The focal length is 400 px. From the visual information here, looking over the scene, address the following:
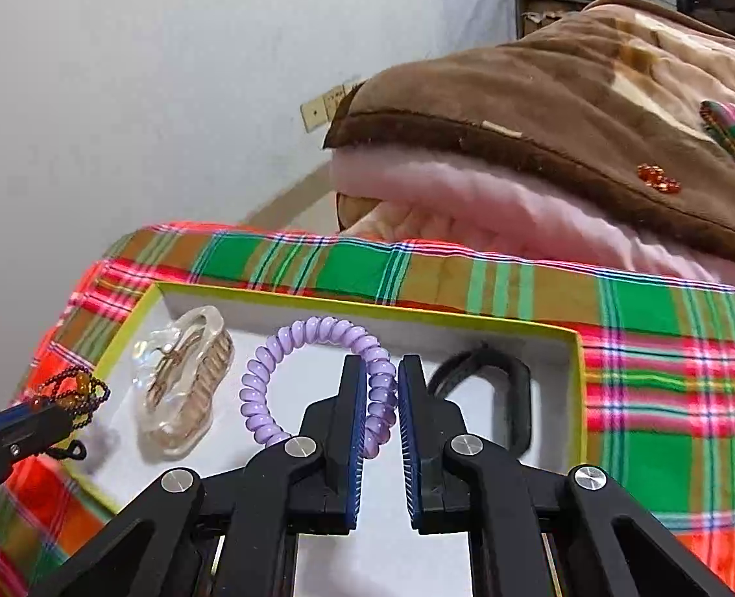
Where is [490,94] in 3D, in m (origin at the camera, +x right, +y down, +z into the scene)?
(0.136, -0.223, 0.384)

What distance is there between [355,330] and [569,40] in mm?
641

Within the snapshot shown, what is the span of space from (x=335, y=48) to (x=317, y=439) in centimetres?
123.2

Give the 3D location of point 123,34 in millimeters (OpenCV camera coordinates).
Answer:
(-537, -555, 600)

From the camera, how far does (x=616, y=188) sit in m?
0.305

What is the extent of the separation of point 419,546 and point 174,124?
0.967 m

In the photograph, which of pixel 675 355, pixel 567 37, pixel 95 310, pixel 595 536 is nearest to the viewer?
pixel 595 536

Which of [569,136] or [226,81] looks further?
[226,81]

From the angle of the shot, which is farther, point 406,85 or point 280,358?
point 406,85

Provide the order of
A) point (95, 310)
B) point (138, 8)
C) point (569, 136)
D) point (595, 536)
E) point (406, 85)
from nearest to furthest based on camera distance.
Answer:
point (595, 536) < point (95, 310) < point (569, 136) < point (406, 85) < point (138, 8)

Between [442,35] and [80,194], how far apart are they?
141.5 centimetres

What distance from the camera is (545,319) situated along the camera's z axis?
0.222m

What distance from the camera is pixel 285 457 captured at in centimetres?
7.9

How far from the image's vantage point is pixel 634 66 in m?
0.469

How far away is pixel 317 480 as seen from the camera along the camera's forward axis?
0.250 ft

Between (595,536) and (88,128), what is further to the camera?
(88,128)

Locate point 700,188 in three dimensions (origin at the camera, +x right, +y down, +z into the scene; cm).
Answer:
(36.7, -11.3, 31.3)

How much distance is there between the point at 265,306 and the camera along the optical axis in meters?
0.244

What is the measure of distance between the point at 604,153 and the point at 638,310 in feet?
0.728

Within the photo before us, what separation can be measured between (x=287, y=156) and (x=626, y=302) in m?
1.063

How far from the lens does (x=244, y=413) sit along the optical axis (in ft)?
0.421

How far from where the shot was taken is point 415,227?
436 mm

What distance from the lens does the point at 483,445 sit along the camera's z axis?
0.081m
